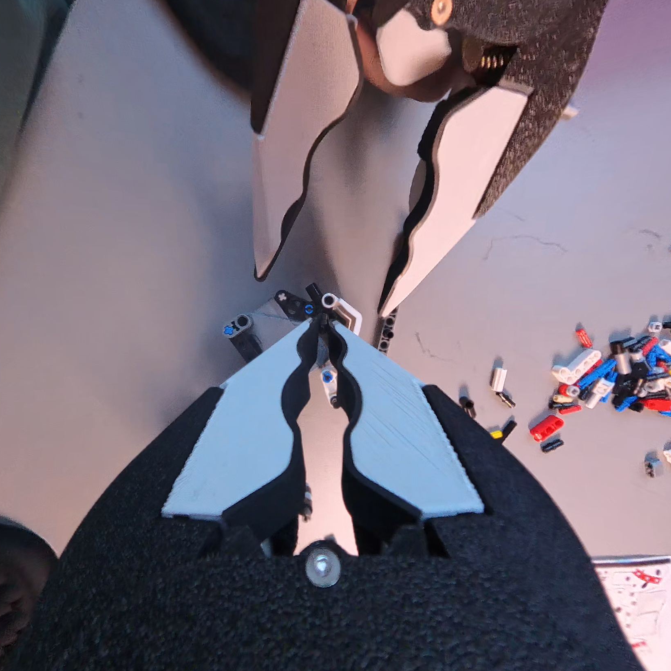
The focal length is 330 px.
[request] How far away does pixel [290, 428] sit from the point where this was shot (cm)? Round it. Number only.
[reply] 8
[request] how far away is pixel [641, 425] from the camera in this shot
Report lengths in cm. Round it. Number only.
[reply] 26
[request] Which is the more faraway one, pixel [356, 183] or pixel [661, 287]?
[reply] pixel [661, 287]
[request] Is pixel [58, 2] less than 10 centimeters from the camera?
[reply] no
